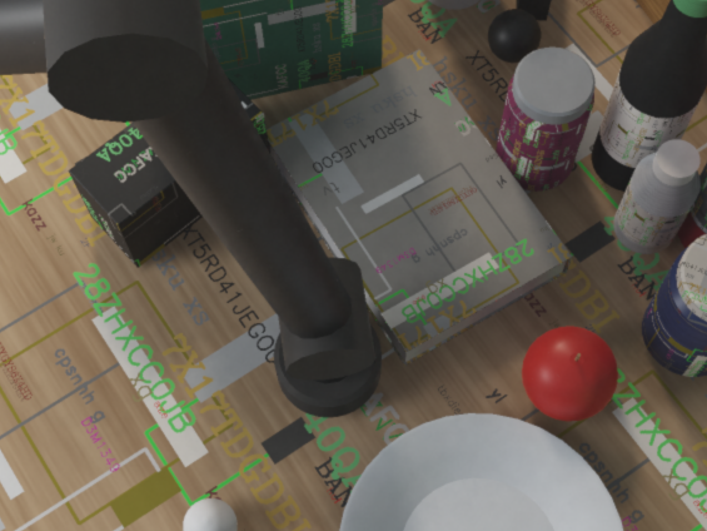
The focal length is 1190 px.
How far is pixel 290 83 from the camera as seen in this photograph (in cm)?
97.4

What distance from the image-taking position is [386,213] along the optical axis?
90.6cm

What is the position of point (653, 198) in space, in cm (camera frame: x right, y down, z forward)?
(21.3, -4.8, 85.1)

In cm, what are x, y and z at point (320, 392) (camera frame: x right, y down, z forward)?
(-2.3, 9.0, 84.7)

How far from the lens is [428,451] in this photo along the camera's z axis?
85.0 centimetres

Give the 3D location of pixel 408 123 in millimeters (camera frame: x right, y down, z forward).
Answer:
(43, -111, 936)

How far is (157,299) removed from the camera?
91.4 cm

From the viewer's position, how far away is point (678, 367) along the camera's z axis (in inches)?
34.15

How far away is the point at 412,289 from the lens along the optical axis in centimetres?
88.1

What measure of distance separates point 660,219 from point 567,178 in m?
0.105

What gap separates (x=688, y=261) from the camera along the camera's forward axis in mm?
794

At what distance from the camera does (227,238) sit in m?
0.613

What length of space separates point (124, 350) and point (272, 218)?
0.335 m

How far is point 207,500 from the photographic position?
0.823 meters
